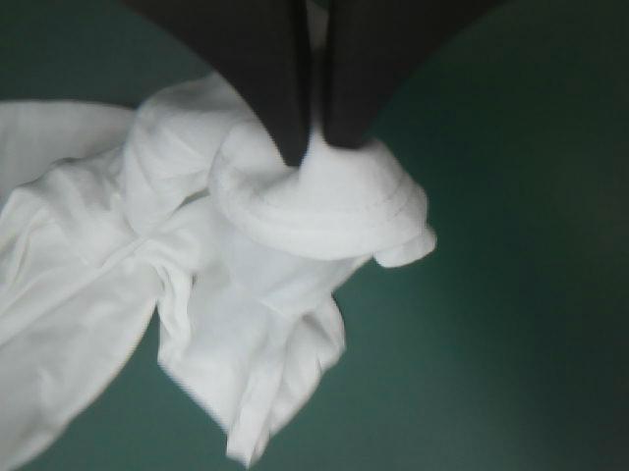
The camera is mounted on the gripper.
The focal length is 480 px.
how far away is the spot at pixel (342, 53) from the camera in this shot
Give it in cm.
7.1 cm
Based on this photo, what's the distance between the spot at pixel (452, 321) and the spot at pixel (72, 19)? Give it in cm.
38.5 cm
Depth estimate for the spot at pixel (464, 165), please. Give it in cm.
40.5 cm
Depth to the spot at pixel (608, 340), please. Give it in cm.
45.4 cm
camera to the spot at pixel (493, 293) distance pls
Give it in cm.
43.4 cm
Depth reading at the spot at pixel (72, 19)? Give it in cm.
35.4 cm
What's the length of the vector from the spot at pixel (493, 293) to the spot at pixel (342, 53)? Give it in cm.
39.8 cm
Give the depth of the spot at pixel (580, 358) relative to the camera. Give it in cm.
45.6 cm
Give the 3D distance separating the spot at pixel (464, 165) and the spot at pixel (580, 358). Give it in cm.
21.6 cm
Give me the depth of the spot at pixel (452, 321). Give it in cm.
43.8 cm
